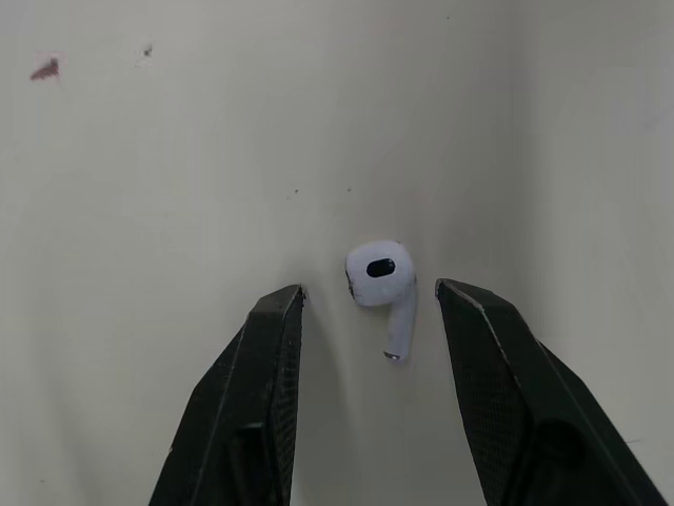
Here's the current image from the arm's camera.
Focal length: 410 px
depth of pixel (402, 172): 9.8 cm
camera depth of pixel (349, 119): 9.6 cm
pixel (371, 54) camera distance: 9.4 cm
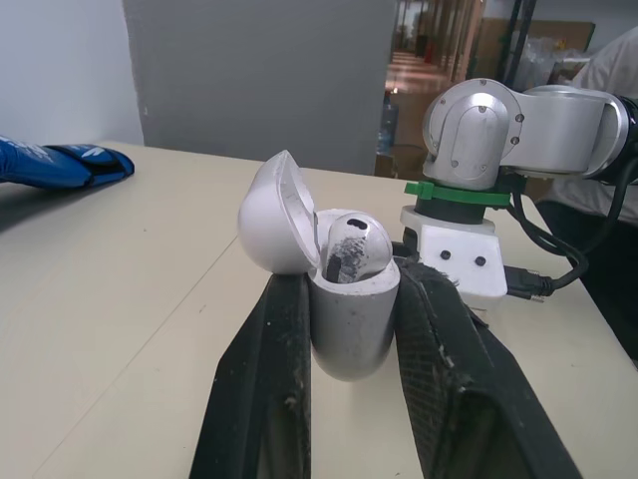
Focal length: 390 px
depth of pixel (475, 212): 25.6 cm
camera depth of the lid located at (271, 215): 7.6 cm
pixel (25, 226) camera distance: 45.3 cm
